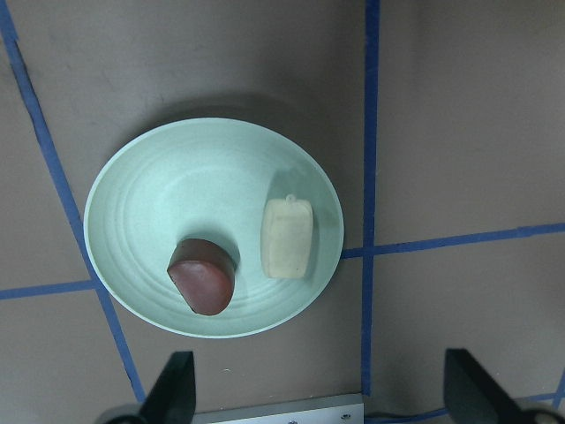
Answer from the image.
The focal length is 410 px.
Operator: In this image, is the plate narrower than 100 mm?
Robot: no
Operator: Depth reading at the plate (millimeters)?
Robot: I'd say 317 mm.
